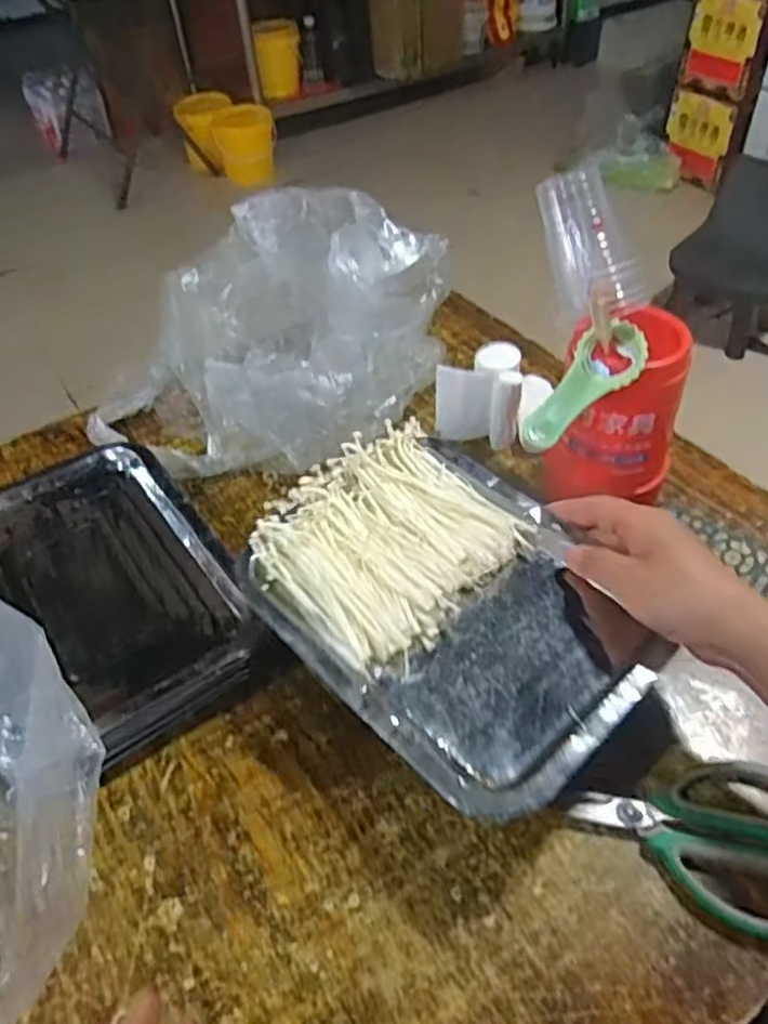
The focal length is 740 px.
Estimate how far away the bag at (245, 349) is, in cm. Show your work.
Opposite edges: (124, 383), (432, 381)
Physical size ≈ 29.1 cm
Size in the image = √((432 - 124)² + (383 - 381)²) = 308 px
Depth = focal length × physical size / size in the image = 740 × 29.1 / 308 = 69.9 cm
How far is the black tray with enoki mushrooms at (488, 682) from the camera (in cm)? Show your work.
Opposite edges: (242, 560), (674, 740)
Physical size ≈ 29.9 cm
Size in the image = √((674 - 242)² + (740 - 560)²) = 468 px
Depth = focal length × physical size / size in the image = 740 × 29.9 / 468 = 47.3 cm
